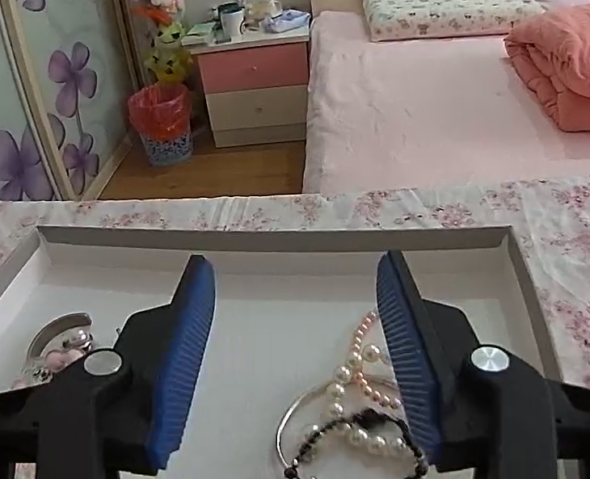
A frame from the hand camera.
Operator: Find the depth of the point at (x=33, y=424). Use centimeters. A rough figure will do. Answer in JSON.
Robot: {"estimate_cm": 7}
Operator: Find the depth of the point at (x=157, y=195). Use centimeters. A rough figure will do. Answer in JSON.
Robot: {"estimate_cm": 184}
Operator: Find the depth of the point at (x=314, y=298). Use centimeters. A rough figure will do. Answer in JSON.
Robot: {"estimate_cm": 30}
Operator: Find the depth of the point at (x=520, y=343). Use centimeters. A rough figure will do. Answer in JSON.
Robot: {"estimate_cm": 24}
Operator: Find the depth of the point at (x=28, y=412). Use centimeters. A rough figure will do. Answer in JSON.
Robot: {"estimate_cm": 7}
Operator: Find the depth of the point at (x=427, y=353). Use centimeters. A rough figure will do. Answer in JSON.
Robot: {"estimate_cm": 9}
